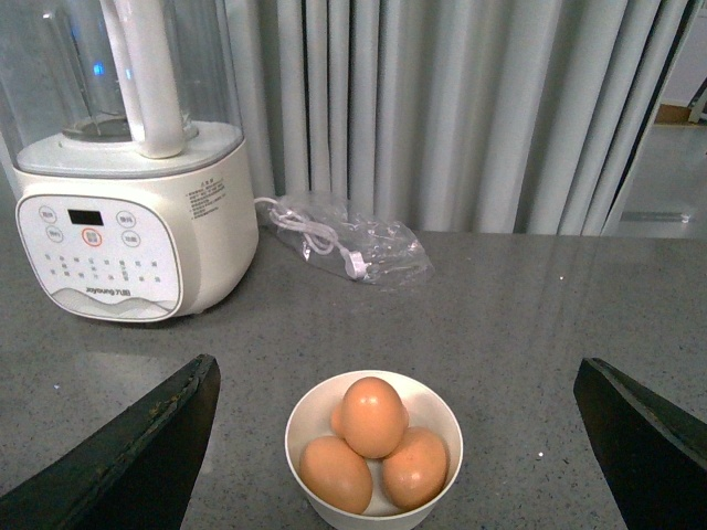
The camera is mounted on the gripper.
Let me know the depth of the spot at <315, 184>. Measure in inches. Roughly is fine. 26
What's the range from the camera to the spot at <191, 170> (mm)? 387
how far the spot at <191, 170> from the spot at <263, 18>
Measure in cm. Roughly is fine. 27
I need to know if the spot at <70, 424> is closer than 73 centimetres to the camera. Yes.
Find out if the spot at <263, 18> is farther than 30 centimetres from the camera Yes.
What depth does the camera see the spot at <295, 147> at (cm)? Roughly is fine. 62
